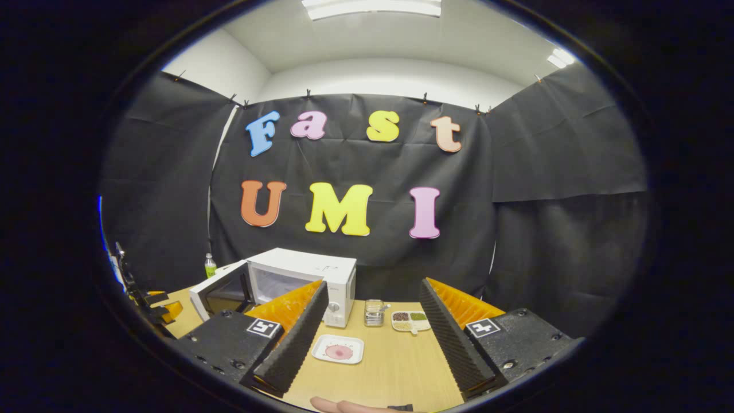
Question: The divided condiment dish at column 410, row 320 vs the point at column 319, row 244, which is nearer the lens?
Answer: the divided condiment dish at column 410, row 320

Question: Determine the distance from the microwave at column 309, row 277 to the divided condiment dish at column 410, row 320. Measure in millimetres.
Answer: 460 mm

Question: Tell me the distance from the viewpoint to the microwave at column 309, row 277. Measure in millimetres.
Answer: 592 mm

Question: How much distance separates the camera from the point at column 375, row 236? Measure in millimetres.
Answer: 949 mm

